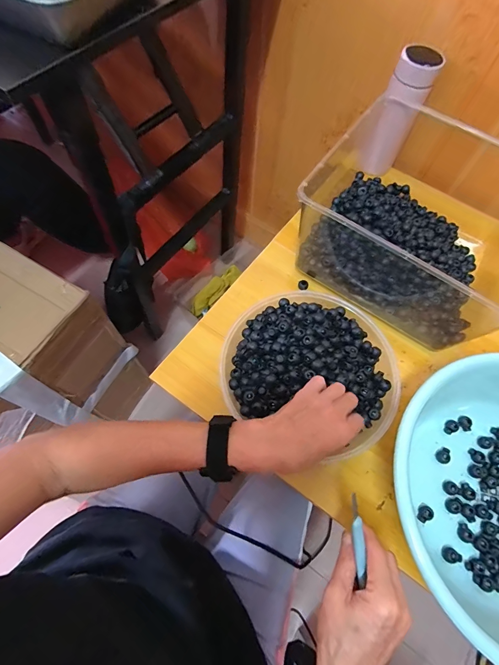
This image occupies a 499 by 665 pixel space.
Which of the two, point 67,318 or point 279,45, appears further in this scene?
point 279,45

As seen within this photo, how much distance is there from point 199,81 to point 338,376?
82.9 centimetres

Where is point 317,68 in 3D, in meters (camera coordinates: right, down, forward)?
(0.126, -0.493, 0.646)

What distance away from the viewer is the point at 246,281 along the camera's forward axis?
1.769 ft

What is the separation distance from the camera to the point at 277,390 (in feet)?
1.401

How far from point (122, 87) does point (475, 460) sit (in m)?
1.115

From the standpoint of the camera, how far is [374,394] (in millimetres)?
444

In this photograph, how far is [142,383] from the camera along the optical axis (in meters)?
0.855

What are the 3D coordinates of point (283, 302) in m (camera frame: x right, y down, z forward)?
(0.047, -0.042, 0.480)

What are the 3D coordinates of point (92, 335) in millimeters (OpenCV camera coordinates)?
(-272, 5, 599)

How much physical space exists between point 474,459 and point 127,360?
2.116 feet

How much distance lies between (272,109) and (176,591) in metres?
0.861

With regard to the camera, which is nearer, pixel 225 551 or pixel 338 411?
pixel 338 411

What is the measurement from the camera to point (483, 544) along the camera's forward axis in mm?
394

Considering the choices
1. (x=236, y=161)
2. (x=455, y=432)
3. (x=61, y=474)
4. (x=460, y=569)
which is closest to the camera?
(x=61, y=474)

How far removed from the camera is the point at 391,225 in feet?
1.778

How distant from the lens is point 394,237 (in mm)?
532

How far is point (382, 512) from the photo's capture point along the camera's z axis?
0.412m

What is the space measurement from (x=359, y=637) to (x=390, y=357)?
11.93 inches

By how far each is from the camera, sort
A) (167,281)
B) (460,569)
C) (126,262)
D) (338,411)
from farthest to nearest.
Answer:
(167,281) > (126,262) > (460,569) > (338,411)

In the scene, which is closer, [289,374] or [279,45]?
[289,374]

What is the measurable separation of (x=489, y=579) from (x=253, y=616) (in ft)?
0.887

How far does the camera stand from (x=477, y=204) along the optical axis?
63.7 centimetres
